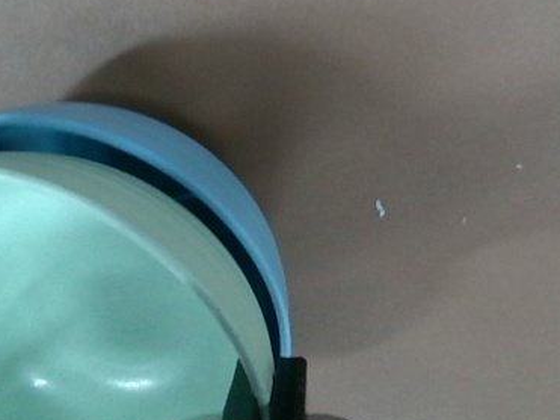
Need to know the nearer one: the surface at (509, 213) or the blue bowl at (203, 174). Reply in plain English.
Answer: Between the surface at (509, 213) and the blue bowl at (203, 174), the one that comes first in depth is the blue bowl at (203, 174).
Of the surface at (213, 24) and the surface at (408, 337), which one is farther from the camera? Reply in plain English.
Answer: Between the surface at (408, 337) and the surface at (213, 24), the more distant from the lens is the surface at (408, 337).
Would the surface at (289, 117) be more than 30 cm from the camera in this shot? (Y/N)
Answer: N
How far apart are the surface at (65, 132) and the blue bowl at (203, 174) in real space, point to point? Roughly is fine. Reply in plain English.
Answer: From the surface at (65, 132) to the blue bowl at (203, 174) it is 4 cm.
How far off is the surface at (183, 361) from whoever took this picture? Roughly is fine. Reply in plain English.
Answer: Looking through the camera, the surface at (183, 361) is about 21 cm away.
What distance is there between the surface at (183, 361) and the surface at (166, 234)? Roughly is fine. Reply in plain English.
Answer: Taking depth into account, the surface at (183, 361) and the surface at (166, 234) are 9 cm apart.
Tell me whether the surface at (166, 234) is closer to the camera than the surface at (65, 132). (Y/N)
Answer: Y
